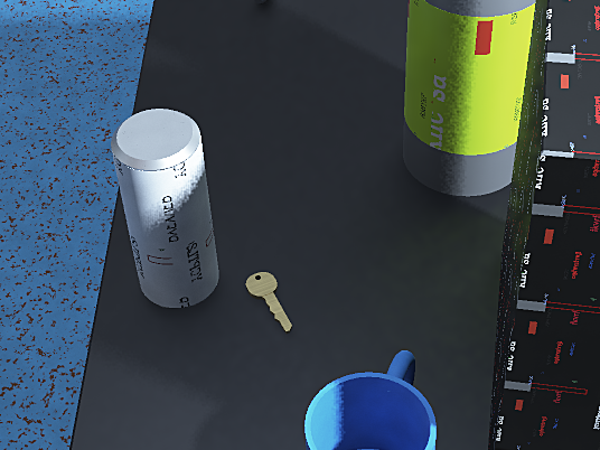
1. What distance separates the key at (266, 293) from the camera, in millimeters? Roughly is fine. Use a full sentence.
The distance between the lens and the key at (266, 293) is 755 millimetres.
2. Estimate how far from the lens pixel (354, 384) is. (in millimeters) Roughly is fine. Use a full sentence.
From where the picture was taken, pixel (354, 384) is about 624 millimetres away.
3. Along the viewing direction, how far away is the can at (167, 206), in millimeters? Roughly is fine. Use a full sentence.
Measured from the camera, the can at (167, 206) is 680 millimetres away.
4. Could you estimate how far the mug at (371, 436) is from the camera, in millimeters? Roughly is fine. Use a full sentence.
The mug at (371, 436) sits 662 millimetres from the camera.
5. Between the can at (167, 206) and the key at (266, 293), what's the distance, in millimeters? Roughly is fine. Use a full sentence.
The distance of the can at (167, 206) from the key at (266, 293) is about 110 millimetres.
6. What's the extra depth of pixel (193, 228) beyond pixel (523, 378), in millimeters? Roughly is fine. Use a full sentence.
Subtracting the depth of pixel (523, 378) from that of pixel (193, 228) gives 165 millimetres.
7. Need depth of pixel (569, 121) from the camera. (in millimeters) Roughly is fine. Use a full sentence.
Along the camera's viewing axis, pixel (569, 121) is 446 millimetres out.
